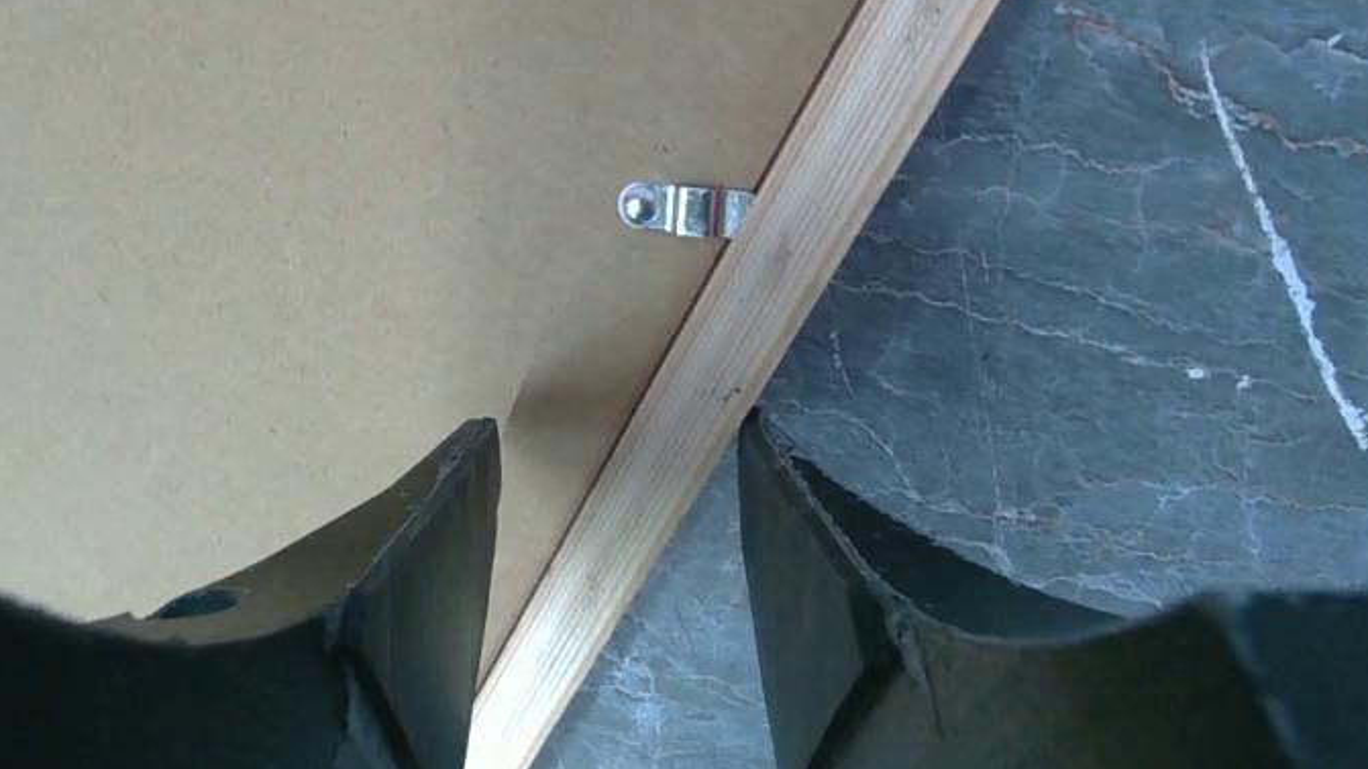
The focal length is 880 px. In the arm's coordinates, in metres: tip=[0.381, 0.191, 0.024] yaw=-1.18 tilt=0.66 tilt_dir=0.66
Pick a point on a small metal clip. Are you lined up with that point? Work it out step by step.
Small metal clip: pixel (688, 211)
Spot straight below the gripper: (618, 436)
Error right in the image ≈ 0.010 m
Error up in the image ≈ 0.038 m
Image right, in the arm's axes = (cos(yaw), sin(yaw)) = (cos(-1.18), sin(-1.18)) = (0.381, -0.925)
Image up, in the arm's axes = (-sin(yaw), cos(yaw)) = (0.925, 0.381)
Move = error right × image right + error up × image up = 0.010 × (0.381, -0.925) + 0.038 × (0.925, 0.381) = (0.039, 0.005) m
Goal = tip + move = (0.381, 0.191) + (0.039, 0.005) = (0.420, 0.196) m
Length of the move = √(0.039² + 0.005²) = 0.039 m
Lined up (within 0.02 m)? 0.039 ≥ 0.02, so no
